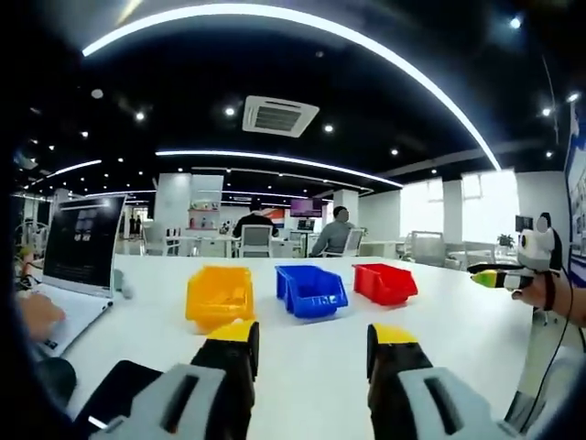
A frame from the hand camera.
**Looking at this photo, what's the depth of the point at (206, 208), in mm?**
3604mm

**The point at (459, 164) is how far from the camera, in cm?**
326.5cm

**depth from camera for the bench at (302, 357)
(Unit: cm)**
22.7cm

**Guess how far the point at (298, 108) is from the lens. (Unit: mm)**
2054mm

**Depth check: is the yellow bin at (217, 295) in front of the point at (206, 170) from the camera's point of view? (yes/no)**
yes

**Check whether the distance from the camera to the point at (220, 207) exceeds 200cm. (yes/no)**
yes

